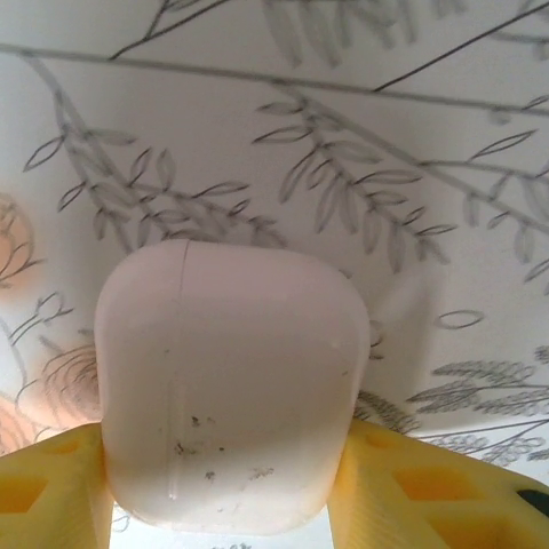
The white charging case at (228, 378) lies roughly 3 centimetres from the fingertips.
